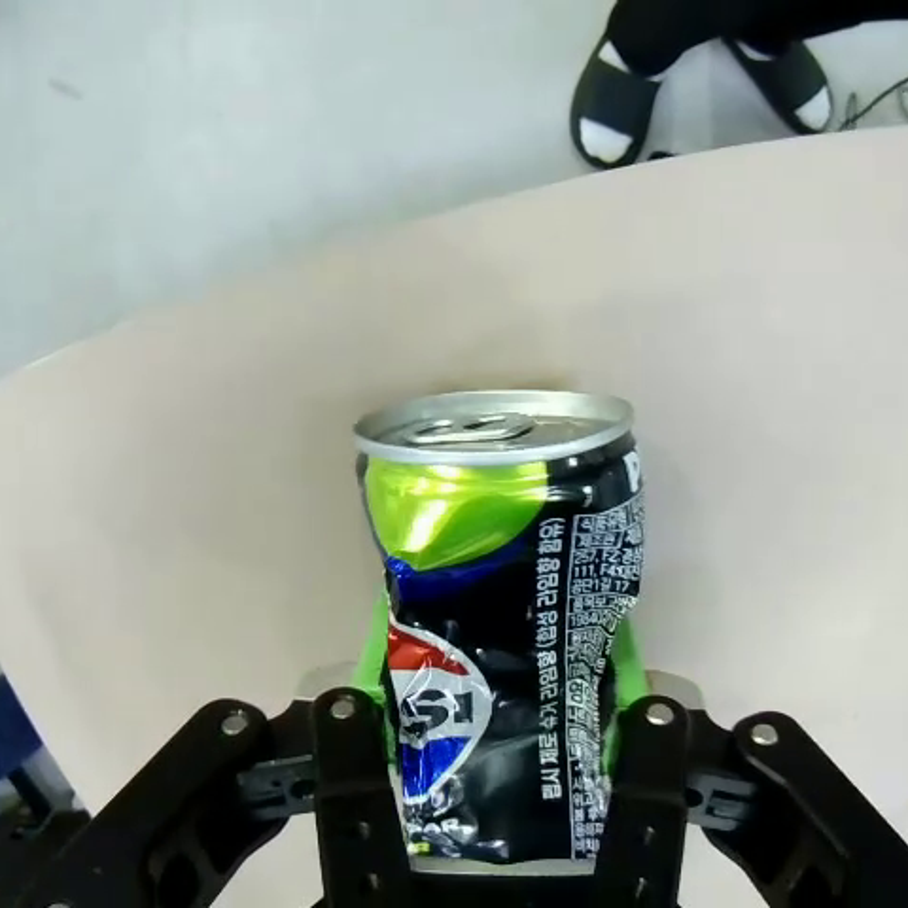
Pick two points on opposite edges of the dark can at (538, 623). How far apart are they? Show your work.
Real size ≈ 4.1 cm
Edges: (388, 632), (626, 619)
Size in pixels = sqrt((626 - 388)^2 + (632 - 619)^2) = 238 px
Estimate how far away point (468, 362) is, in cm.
15.2
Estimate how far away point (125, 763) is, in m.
0.190
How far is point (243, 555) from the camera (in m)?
0.167
